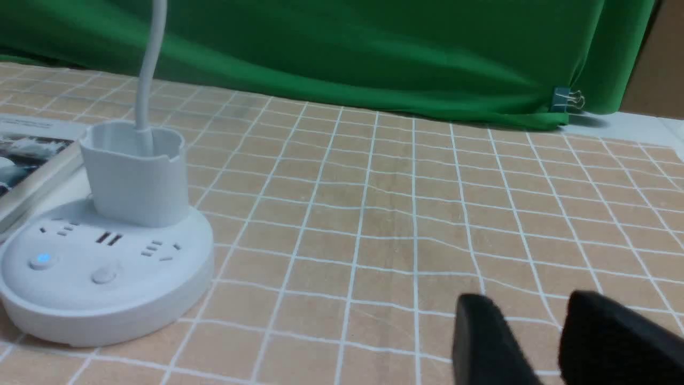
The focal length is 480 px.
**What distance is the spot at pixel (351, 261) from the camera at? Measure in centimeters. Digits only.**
39.1

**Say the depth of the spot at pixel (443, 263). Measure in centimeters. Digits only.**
40.1

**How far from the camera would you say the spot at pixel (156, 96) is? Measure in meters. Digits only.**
0.634

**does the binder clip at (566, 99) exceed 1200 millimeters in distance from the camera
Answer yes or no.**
No.

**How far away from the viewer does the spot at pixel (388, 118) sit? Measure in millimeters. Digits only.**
655

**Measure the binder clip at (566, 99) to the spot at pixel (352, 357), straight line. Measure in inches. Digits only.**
18.9

